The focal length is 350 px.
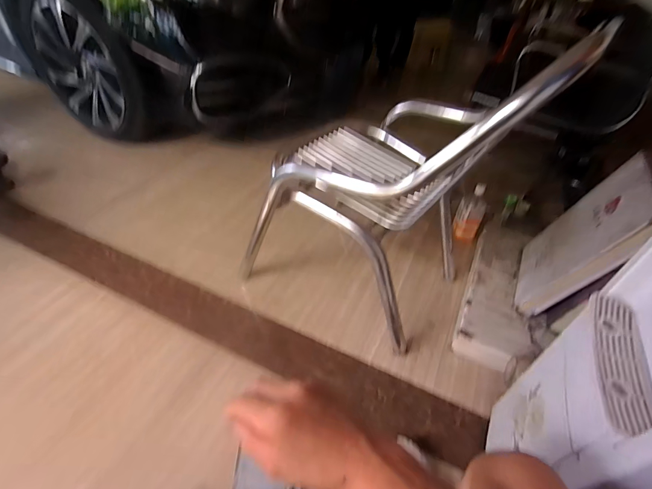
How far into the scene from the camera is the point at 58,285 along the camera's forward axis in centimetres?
105.3

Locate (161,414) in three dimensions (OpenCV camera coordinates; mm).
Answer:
(-379, 392, 817)

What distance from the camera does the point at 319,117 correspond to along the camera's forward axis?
5.607 ft

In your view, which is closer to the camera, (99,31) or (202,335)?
(202,335)

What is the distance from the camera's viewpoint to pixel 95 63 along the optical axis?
1491 mm

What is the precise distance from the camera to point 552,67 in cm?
44.4

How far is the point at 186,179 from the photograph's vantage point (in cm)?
156.7

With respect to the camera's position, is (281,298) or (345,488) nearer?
(345,488)

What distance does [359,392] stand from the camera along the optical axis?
0.89m

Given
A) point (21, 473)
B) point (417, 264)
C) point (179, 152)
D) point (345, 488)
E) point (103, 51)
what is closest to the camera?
point (345, 488)

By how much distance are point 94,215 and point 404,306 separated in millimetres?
1262

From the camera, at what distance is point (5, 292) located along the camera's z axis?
103.7 cm

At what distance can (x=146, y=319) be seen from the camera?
3.243ft

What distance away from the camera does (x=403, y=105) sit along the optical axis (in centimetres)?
104.8

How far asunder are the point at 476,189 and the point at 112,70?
1.49m

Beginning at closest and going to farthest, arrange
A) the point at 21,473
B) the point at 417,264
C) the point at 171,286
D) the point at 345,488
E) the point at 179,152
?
the point at 345,488 < the point at 21,473 < the point at 171,286 < the point at 417,264 < the point at 179,152

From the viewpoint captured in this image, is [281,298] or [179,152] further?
[179,152]

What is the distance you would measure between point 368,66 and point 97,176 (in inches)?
67.36

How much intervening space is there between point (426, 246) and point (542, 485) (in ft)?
3.24

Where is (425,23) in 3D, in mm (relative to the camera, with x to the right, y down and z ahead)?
(624, -1386, 2212)

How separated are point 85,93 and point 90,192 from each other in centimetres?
48.1

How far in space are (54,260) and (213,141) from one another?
83.8 cm

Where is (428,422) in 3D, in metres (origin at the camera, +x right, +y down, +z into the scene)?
(0.239, 0.417, 0.828)
